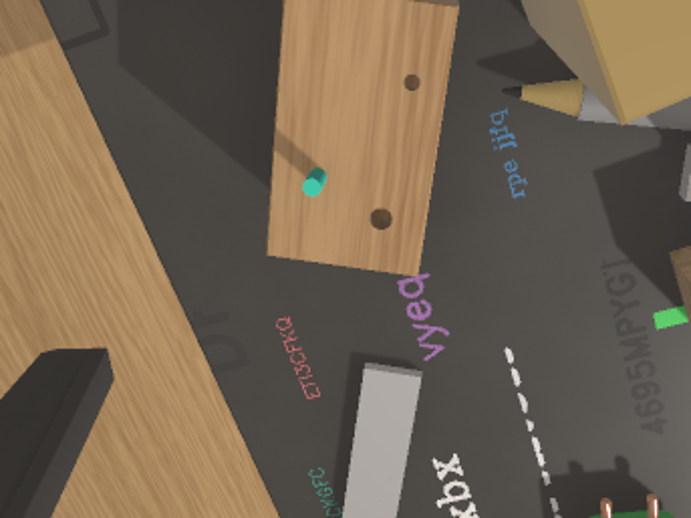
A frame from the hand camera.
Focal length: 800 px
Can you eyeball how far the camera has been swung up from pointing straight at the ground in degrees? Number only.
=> 23
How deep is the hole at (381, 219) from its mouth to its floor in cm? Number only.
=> 1
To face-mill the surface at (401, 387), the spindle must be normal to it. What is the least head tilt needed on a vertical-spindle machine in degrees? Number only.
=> 0
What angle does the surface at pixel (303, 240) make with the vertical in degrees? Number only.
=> 90
